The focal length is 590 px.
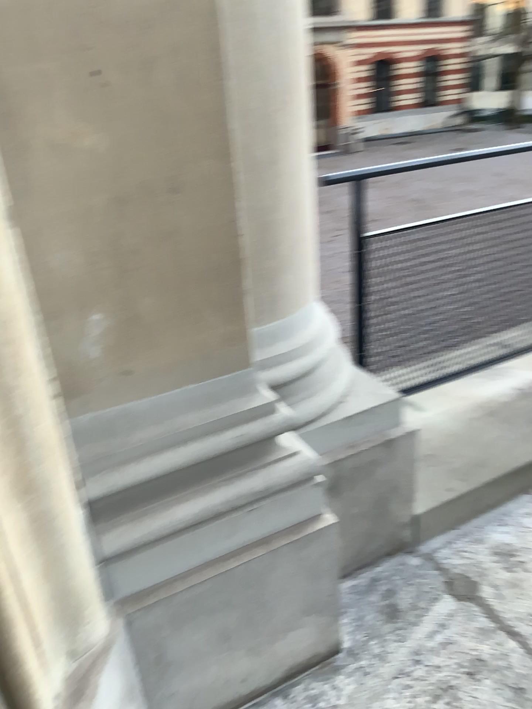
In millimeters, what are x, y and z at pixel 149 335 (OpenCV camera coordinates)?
(-236, -24, 1207)

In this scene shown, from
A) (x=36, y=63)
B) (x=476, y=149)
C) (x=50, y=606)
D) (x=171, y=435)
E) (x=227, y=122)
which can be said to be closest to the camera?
(x=36, y=63)

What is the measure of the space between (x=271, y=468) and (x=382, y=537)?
697mm

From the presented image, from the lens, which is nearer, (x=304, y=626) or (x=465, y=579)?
(x=304, y=626)

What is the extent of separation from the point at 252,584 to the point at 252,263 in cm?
76

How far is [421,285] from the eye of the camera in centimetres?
212

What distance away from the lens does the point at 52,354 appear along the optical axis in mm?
1024

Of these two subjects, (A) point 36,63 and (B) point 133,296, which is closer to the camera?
(A) point 36,63

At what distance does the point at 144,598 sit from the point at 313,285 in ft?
2.86

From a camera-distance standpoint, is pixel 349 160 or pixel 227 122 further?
pixel 349 160

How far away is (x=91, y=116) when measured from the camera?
3.33 feet

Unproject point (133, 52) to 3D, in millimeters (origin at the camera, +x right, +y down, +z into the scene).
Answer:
(-224, -500, 1002)

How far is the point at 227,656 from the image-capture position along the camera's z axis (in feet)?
4.77

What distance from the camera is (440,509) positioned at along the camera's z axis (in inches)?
77.1

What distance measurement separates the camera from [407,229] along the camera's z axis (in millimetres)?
1999

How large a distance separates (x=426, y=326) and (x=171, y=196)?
4.43 feet

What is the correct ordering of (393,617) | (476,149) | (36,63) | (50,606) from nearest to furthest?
1. (36,63)
2. (50,606)
3. (393,617)
4. (476,149)

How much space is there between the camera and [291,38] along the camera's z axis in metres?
1.32

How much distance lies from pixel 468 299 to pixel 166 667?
1627 millimetres

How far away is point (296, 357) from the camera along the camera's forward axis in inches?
62.2

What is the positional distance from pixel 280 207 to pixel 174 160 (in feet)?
1.38

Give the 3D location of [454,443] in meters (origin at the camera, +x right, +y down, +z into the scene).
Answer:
(0.72, 0.37, 2.23)

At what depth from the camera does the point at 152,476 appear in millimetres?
1271
